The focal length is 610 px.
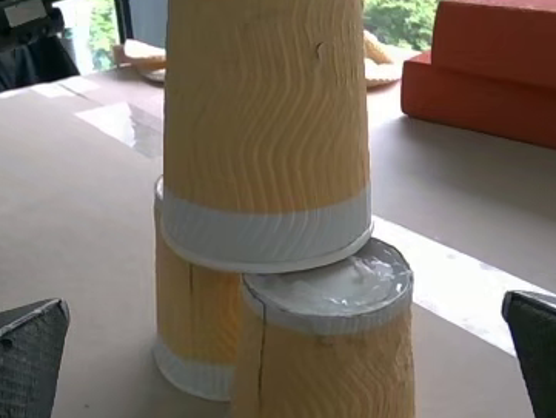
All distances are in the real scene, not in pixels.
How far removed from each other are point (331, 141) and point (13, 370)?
0.385ft

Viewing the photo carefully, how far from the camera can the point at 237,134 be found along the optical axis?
0.170 metres

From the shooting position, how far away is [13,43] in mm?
234

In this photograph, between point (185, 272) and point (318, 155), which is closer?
point (318, 155)

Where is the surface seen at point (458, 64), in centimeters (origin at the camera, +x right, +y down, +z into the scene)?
(14.4, -11.6, 50.9)

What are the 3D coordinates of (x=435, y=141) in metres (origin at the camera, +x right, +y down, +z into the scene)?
(0.122, -0.052, 0.491)

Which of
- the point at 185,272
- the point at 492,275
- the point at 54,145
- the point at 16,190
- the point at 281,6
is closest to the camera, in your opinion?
the point at 281,6

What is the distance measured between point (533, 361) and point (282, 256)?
9.6cm

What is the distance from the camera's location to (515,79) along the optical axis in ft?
1.585

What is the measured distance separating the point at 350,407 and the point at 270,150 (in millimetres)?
77

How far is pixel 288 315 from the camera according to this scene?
0.551ft

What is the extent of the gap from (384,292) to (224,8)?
0.291 ft

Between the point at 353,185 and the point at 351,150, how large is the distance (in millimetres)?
11

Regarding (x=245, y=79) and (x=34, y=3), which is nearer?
(x=245, y=79)

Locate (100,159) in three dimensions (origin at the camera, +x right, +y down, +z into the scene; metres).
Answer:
(-0.142, -0.039, 0.482)

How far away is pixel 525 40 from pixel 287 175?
1.194 ft

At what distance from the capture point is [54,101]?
2.130ft

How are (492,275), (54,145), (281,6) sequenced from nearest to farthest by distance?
1. (281,6)
2. (492,275)
3. (54,145)

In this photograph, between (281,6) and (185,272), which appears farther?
(185,272)

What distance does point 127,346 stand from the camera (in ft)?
0.889

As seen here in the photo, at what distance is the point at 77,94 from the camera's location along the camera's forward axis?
0.662 metres

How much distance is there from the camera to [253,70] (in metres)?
0.163

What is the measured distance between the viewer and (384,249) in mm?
196
